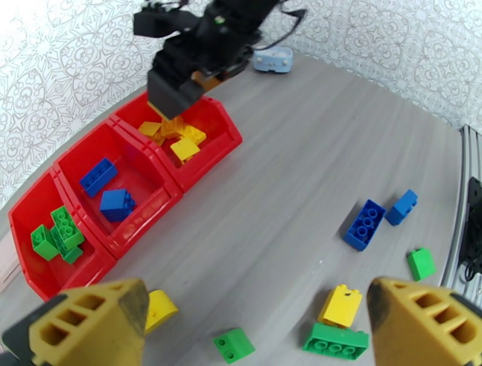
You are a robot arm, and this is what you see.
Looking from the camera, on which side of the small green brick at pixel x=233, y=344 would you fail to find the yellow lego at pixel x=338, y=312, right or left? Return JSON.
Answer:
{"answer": "left"}
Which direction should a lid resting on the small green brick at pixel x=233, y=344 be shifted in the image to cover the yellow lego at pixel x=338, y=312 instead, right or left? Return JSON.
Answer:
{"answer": "right"}
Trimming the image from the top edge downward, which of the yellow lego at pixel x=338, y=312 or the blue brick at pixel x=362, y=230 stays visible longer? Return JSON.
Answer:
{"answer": "the yellow lego"}
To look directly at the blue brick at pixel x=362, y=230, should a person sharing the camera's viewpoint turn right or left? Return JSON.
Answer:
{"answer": "right"}
